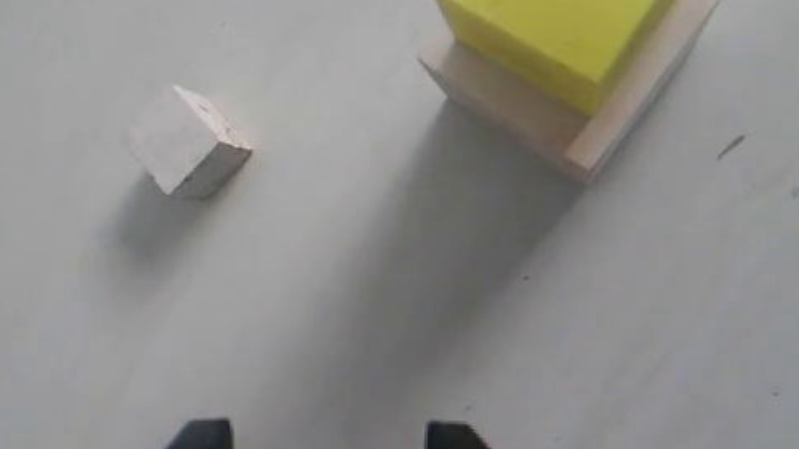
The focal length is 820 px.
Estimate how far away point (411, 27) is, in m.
0.40
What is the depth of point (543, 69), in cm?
26.9
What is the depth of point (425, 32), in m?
0.40
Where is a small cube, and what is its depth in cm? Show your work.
Pixel: (183, 142)
Edge pixels: (150, 106), (221, 183)
Apparent size = sqrt((221 - 150)^2 + (183 - 106)^2) = 105 px
Real size ≈ 5.2 cm
Distance = focal length * real size / apparent size = 820 * 5.2 / 105 = 40.6 cm
